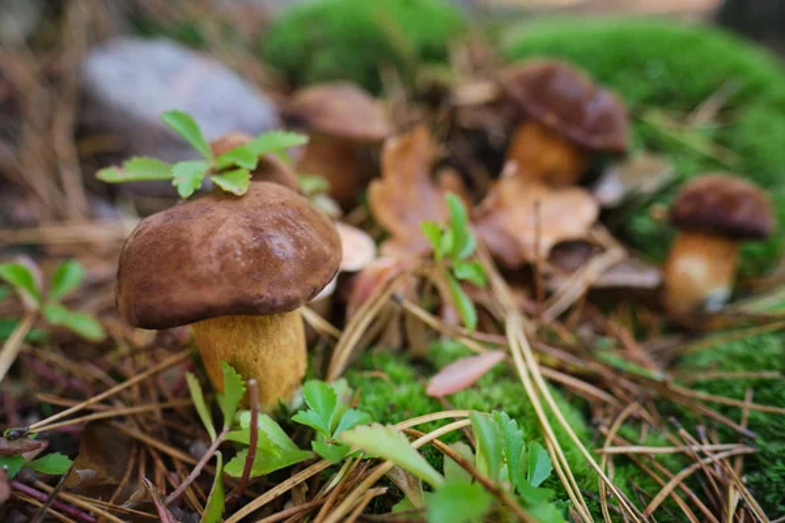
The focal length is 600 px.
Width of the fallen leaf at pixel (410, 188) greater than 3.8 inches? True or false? false
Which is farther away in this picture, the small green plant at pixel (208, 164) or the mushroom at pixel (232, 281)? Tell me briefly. I'd go with the small green plant.
